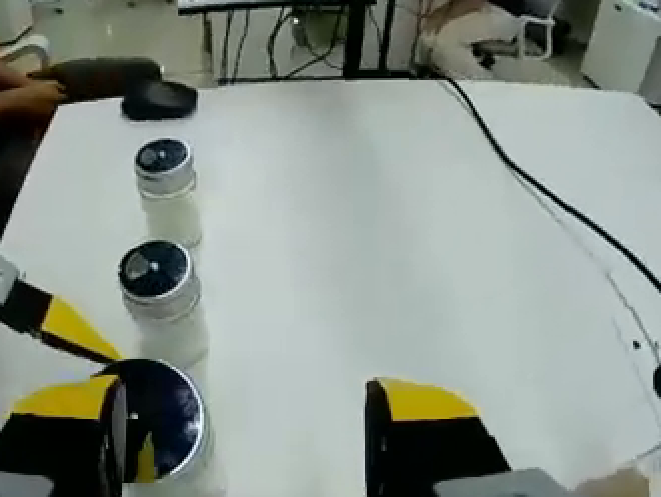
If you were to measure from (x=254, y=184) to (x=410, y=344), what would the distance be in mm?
215

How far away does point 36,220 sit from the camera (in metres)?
0.335

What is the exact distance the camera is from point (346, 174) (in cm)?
43.4

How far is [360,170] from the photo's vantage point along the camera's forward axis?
440 millimetres

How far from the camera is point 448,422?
0.287 ft

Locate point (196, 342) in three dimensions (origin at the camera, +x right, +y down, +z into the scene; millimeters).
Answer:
(-86, 64, 263)

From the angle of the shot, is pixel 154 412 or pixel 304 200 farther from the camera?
pixel 304 200

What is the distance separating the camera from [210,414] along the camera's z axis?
25.6 cm

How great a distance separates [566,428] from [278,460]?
0.220 m

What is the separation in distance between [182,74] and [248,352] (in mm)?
2124

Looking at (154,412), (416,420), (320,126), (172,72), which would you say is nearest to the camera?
(416,420)

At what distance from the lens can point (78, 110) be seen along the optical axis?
1.526 ft

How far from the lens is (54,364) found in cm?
25.2

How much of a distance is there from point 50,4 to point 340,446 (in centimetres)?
432.0

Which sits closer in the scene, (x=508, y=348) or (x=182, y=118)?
(x=508, y=348)

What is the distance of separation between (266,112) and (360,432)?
1.266ft

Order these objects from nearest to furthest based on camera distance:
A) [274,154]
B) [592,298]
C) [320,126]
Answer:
[592,298] < [274,154] < [320,126]

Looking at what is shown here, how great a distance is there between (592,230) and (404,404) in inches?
17.37

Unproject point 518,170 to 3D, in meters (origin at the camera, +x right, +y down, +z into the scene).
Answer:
(0.229, -0.085, 0.464)

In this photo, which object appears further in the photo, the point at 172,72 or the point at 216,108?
the point at 172,72

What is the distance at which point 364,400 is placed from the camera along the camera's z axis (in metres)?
0.279

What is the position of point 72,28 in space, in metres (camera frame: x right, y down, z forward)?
(-1.926, -1.675, 2.452)

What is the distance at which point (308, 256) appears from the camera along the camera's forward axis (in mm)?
357
